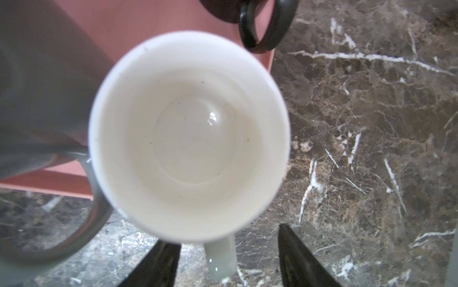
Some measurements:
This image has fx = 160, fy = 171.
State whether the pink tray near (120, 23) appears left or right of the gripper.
Hmm, left.

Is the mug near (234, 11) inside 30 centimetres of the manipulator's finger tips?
Yes.

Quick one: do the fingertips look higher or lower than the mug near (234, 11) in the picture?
In the picture, the fingertips appear lower than the mug near (234, 11).

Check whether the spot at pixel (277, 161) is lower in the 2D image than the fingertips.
No.

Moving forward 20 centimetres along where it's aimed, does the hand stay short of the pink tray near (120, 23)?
No.

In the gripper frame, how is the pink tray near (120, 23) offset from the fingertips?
The gripper should go 9.2 centimetres to the left, 11.1 centimetres up and 9.8 centimetres forward.

